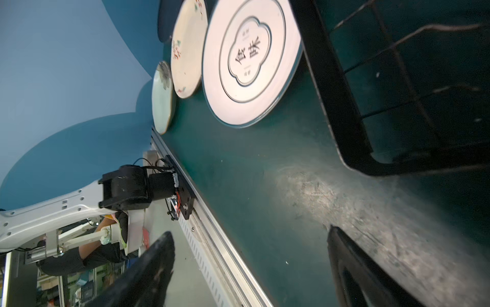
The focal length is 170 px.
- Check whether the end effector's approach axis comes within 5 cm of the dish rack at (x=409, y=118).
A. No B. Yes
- A. No
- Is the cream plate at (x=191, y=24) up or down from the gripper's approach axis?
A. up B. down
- A. up
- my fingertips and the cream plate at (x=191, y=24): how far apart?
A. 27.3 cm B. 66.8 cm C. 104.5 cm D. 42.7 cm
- D. 42.7 cm
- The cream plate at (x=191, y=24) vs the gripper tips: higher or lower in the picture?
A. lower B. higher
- B. higher
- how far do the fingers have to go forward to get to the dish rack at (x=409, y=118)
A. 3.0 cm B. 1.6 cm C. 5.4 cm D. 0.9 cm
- C. 5.4 cm
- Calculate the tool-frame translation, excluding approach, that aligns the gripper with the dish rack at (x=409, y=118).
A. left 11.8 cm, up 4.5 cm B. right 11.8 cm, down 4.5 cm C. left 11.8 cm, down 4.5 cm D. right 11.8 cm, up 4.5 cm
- D. right 11.8 cm, up 4.5 cm
